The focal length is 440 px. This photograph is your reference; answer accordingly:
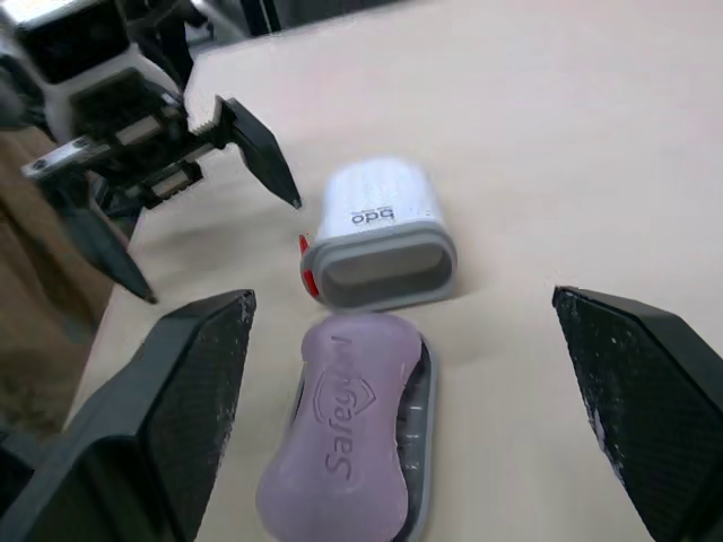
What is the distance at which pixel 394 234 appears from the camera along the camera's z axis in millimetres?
203

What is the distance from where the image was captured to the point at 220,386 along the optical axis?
0.260 feet

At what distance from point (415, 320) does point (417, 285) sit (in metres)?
0.019

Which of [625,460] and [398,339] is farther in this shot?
[398,339]

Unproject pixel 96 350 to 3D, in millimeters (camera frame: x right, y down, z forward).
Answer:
(-145, 42, 236)

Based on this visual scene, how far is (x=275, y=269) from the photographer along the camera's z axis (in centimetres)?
26.0

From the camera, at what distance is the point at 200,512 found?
2.80 inches

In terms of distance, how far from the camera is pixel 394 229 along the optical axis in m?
0.204

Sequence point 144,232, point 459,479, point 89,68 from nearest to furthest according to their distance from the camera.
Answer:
point 459,479 < point 89,68 < point 144,232

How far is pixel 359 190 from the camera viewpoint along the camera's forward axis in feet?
0.778

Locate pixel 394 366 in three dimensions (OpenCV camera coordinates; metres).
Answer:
(0.012, 0.037, 0.172)

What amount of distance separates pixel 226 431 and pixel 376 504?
0.076 metres

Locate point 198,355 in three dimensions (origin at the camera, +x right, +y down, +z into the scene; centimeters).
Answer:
(-2.6, 1.3, 7.0)

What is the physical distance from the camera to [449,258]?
0.207m

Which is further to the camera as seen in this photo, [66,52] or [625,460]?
[66,52]

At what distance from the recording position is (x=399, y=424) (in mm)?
166

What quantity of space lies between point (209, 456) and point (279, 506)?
78 millimetres

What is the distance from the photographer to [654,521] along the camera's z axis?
0.069 meters

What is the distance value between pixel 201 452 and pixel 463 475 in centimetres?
10.6

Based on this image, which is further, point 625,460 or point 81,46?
point 81,46

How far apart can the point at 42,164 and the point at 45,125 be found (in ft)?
0.195

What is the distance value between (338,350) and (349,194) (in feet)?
0.305

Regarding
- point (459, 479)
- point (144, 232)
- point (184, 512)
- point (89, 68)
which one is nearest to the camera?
point (184, 512)
